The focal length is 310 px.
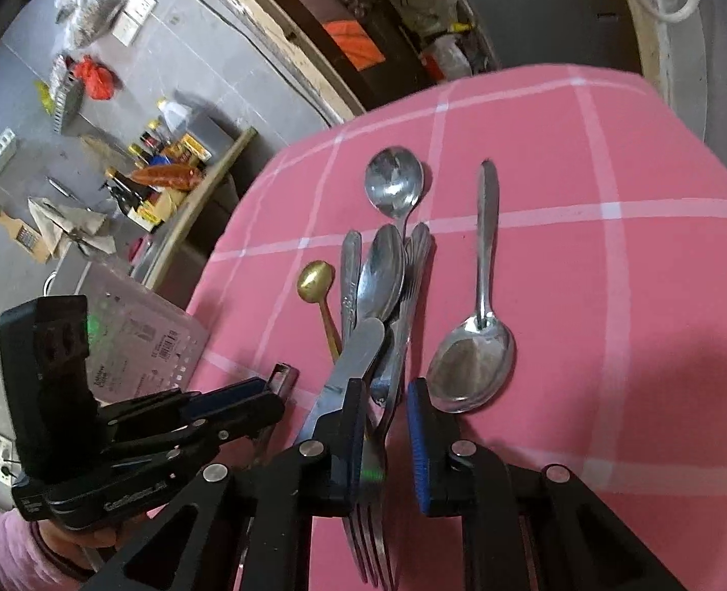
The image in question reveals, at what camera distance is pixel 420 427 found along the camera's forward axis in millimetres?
87

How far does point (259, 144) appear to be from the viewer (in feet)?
2.48

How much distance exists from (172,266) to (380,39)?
1.22 m

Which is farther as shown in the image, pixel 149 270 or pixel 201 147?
pixel 201 147

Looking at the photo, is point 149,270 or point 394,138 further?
point 149,270

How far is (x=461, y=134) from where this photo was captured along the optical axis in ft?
0.58

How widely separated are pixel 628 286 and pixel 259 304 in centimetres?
23.4

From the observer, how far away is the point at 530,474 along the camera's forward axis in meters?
0.06

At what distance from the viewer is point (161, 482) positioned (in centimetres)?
9.7

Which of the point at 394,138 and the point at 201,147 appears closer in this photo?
the point at 394,138

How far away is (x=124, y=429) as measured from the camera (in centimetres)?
13.1

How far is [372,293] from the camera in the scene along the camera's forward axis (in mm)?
152

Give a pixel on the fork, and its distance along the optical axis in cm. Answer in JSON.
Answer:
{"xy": [374, 526], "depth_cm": 9.4}

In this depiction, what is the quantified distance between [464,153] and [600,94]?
0.333 feet

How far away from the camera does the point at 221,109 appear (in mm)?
652

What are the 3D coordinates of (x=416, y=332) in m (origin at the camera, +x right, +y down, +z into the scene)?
(0.024, 0.017, 0.140)

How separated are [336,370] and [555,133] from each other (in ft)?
0.57

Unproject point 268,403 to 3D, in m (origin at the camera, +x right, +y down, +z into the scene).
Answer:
(-0.052, 0.058, 0.158)
